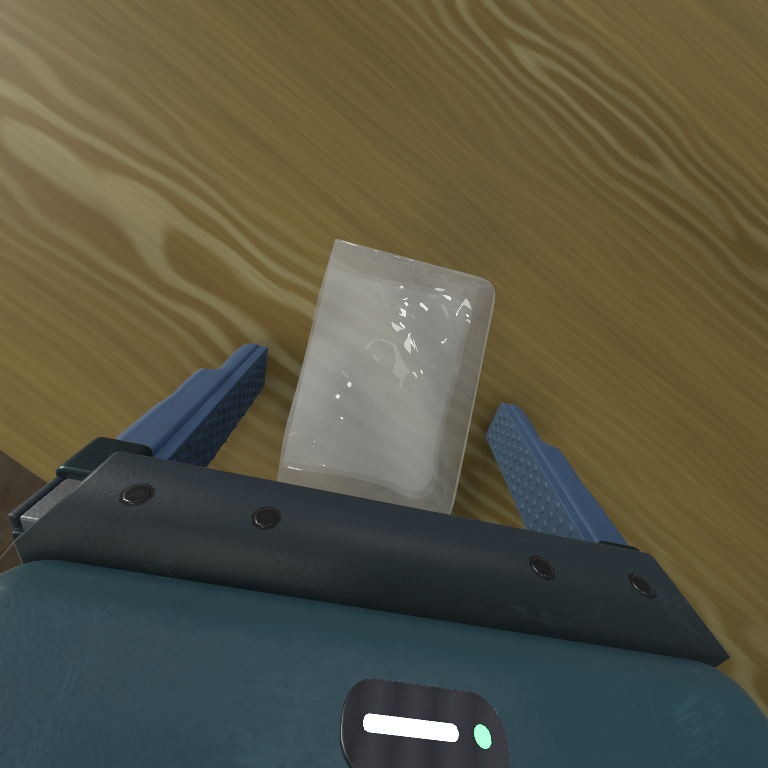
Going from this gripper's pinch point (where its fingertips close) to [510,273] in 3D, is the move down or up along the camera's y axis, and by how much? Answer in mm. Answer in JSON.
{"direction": "up", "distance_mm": 62}

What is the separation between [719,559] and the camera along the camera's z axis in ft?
0.580

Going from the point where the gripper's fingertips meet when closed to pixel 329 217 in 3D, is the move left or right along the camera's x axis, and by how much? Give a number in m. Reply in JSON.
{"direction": "left", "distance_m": 0.027}

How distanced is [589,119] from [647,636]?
233mm

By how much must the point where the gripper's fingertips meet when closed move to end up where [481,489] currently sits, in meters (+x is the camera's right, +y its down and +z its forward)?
(0.048, 0.048, 0.012)

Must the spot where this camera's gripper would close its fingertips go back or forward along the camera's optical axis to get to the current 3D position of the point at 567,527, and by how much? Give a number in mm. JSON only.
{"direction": "back", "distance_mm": 58}

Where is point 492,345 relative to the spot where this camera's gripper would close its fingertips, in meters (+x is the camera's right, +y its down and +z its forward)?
(0.055, -0.024, 0.015)

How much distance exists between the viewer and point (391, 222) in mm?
165

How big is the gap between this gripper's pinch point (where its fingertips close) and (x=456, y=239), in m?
0.088

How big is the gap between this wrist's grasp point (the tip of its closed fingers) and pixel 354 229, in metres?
0.082

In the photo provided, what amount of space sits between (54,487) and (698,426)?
0.259 m

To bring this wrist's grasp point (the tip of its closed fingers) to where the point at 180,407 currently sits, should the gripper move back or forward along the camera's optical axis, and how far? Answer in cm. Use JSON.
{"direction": "back", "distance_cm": 6.0}

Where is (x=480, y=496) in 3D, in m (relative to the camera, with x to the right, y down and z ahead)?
(0.048, 0.056, 0.164)

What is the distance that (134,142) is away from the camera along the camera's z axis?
153 mm

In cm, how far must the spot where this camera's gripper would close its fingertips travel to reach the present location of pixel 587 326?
11.5

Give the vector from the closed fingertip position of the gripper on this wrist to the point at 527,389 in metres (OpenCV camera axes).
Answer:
(0.073, -0.002, 0.016)

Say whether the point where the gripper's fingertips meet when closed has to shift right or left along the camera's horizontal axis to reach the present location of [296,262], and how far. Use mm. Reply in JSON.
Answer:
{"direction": "left", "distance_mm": 42}

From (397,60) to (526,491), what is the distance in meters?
0.214

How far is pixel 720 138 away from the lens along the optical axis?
0.188 m

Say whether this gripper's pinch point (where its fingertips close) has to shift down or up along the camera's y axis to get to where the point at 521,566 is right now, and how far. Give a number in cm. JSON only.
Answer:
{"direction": "down", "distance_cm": 2.9}
